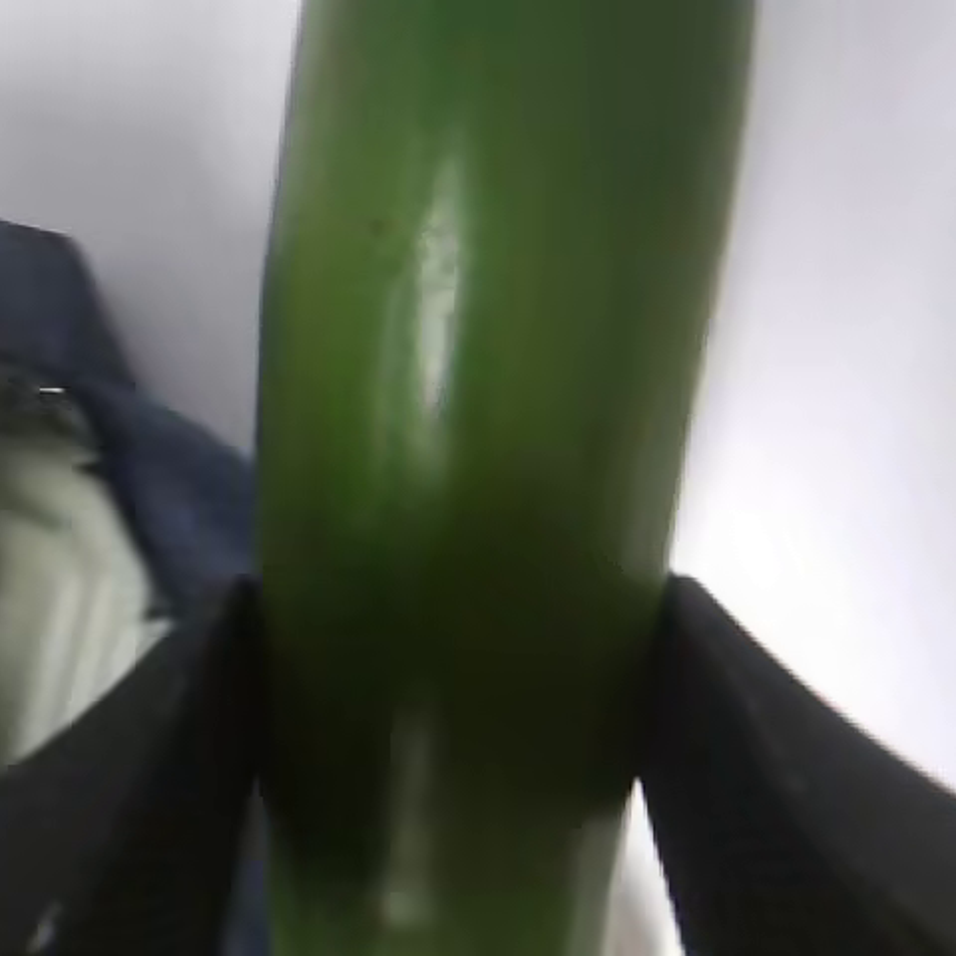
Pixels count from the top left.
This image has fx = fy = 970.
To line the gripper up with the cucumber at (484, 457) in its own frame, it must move 1.3 in up.
